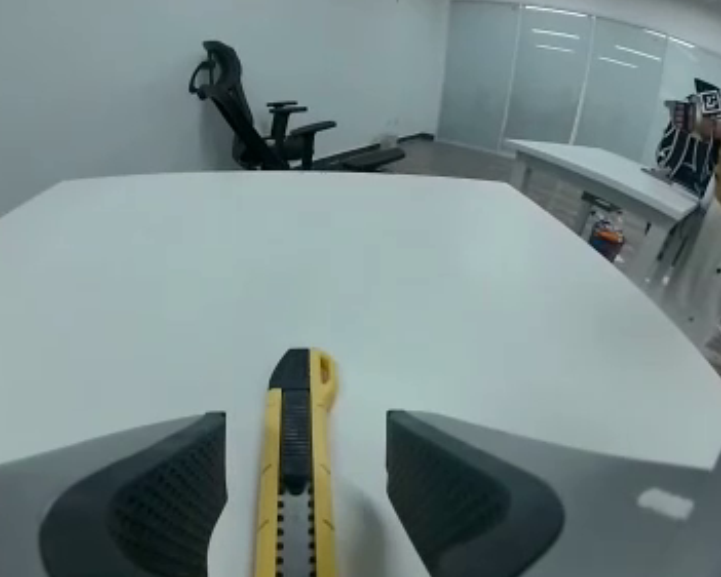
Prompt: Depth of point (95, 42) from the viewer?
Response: Looks like 153.2 centimeters.

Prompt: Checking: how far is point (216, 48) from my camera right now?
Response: 227.6 centimeters, roughly.

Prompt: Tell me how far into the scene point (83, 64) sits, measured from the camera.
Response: The camera is 154.1 centimeters from point (83, 64).

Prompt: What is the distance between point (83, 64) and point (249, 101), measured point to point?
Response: Around 174.5 centimeters, point to point.

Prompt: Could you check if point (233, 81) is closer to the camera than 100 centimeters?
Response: no

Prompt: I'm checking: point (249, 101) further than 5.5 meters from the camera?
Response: no

